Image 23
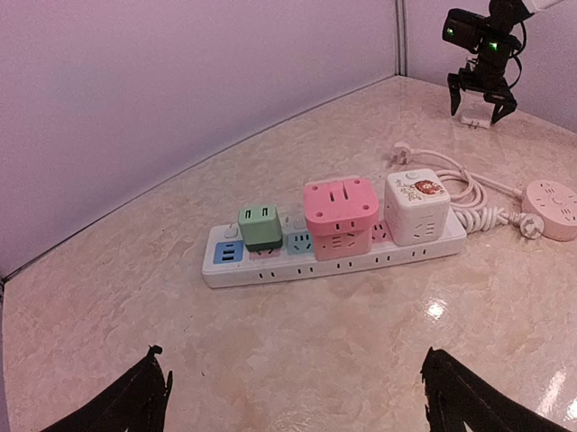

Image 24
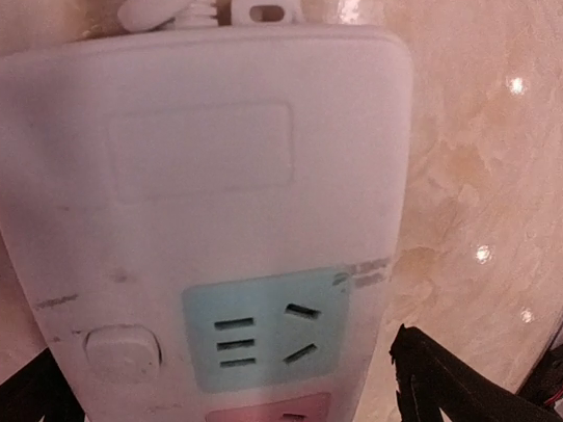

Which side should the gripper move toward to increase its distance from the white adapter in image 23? Left.
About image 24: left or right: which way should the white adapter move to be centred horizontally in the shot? Right.
